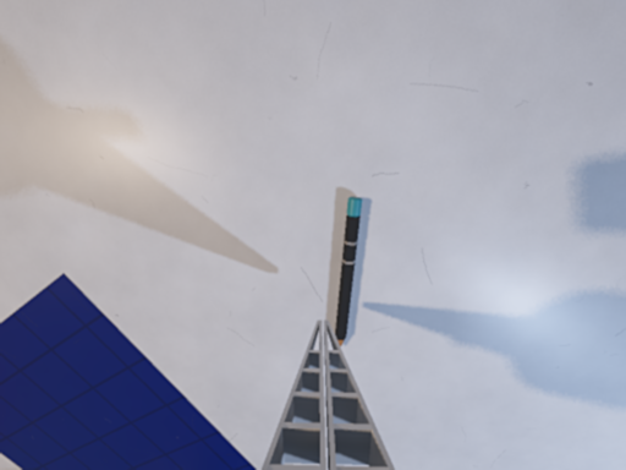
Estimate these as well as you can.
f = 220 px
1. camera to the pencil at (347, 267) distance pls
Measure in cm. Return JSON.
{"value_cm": 14.4}
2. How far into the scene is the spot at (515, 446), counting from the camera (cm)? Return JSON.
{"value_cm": 18.7}
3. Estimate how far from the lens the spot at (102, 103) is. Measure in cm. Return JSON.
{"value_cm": 13.4}
